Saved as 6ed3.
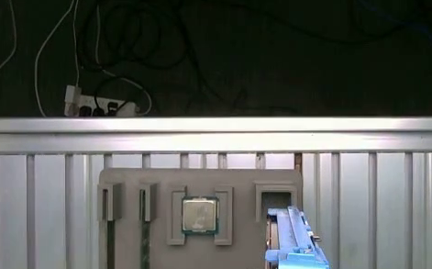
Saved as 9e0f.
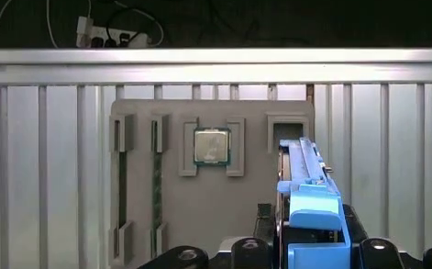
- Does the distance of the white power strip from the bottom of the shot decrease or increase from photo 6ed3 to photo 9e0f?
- Increase
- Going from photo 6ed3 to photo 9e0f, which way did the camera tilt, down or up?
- Down
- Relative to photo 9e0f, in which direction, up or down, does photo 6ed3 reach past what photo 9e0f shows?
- Up
